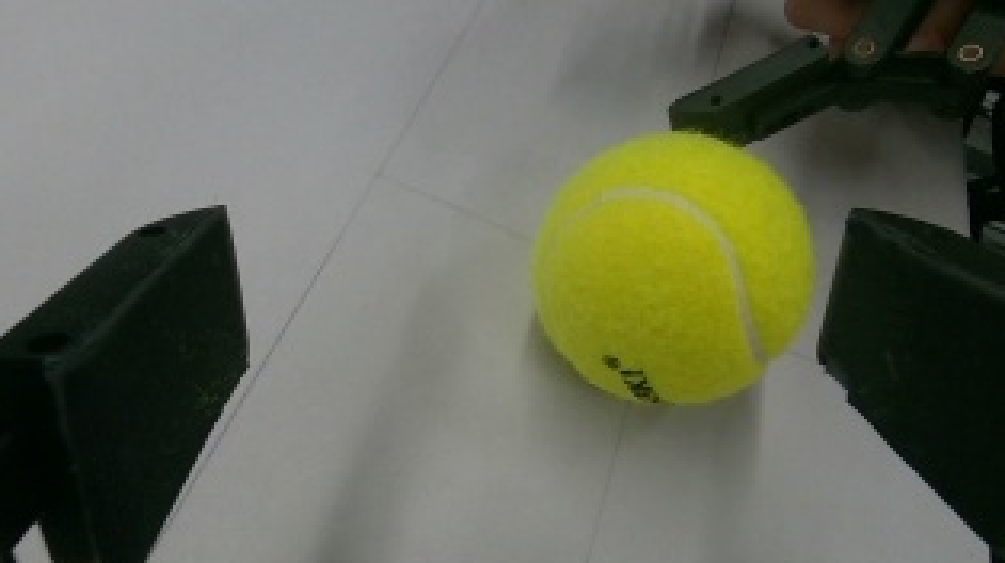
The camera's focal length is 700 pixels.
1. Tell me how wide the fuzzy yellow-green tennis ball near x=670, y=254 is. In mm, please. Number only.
62
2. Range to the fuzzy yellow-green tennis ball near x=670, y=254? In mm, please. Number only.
143
